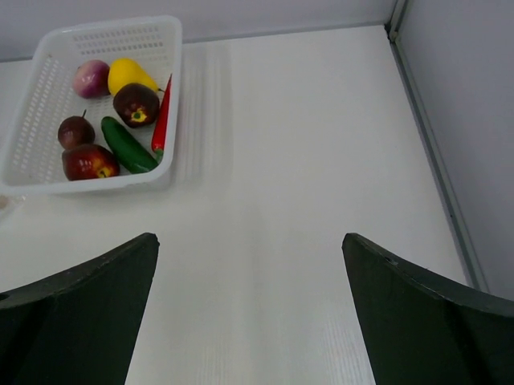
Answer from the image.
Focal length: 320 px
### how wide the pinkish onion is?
5.7 cm.

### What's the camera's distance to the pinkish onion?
57.0 cm.

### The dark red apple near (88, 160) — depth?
47.9 cm.

